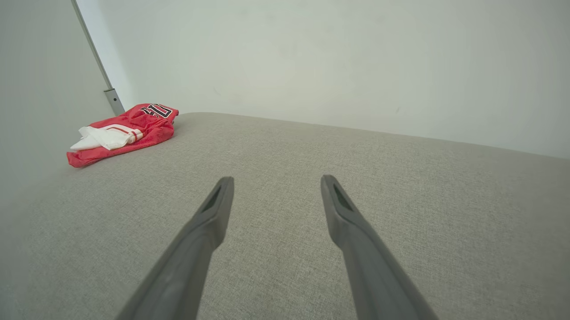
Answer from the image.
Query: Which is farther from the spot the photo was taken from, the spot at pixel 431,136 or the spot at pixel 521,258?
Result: the spot at pixel 431,136
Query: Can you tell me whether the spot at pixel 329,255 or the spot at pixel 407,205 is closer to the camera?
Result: the spot at pixel 329,255
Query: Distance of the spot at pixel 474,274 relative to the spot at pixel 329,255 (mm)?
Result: 109 mm
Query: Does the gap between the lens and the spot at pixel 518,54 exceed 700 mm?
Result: no
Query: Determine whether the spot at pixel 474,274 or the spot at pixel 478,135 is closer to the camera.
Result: the spot at pixel 474,274
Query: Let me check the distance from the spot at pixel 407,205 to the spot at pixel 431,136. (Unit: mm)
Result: 375 mm
